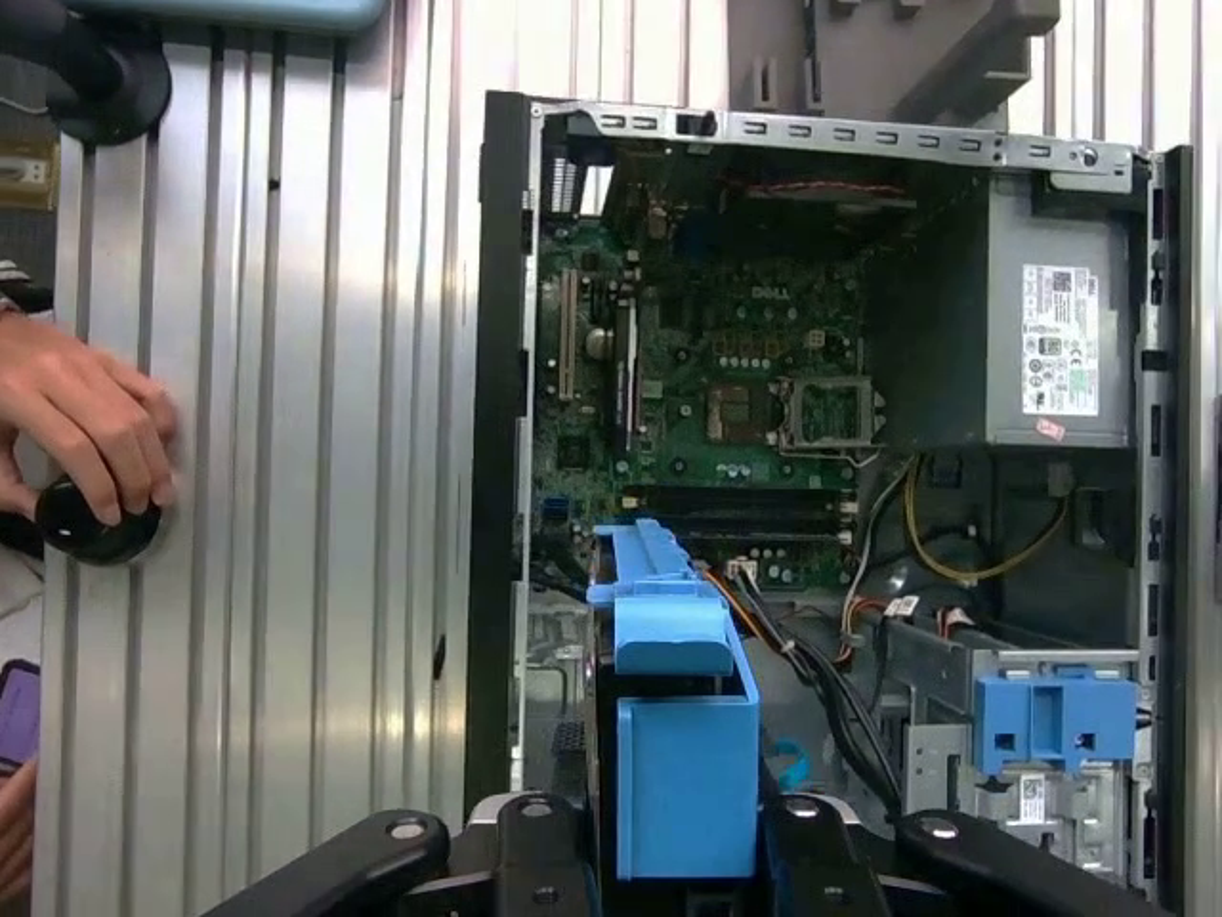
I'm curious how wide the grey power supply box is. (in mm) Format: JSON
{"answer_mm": 154}
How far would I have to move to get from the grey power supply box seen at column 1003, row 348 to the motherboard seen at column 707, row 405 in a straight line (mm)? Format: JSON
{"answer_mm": 187}
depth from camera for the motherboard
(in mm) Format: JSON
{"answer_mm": 514}
